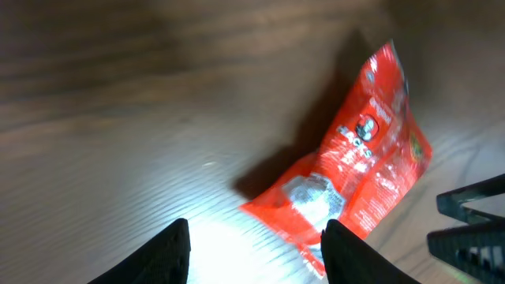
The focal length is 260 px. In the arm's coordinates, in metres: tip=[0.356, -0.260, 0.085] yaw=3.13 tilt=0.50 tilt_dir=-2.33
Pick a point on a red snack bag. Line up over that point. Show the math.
Red snack bag: at (346, 184)
Going straight down, the gripper lands at: (206, 177)
Error right in the picture: about 0.086 m
Error up in the picture: about -0.001 m
Picture right, in the arm's axes = (cos(yaw), sin(yaw)) = (cos(3.13), sin(3.13)) = (-1.000, 0.012)
Picture up, in the arm's axes = (-sin(yaw), cos(yaw)) = (-0.012, -1.000)
Move = error right * picture right + error up * picture up = 0.086 * (-1.000, 0.012) + (-0.001) * (-0.012, -1.000) = (-0.086, 0.002) m
New position = tip + move = (0.356, -0.260) + (-0.086, 0.002) = (0.270, -0.258) m
Distance to move = sqrt((-0.086)^2 + 0.002^2) = 0.086 m
Already lined up (within 0.02 m)? 0.086 >= 0.02, so no
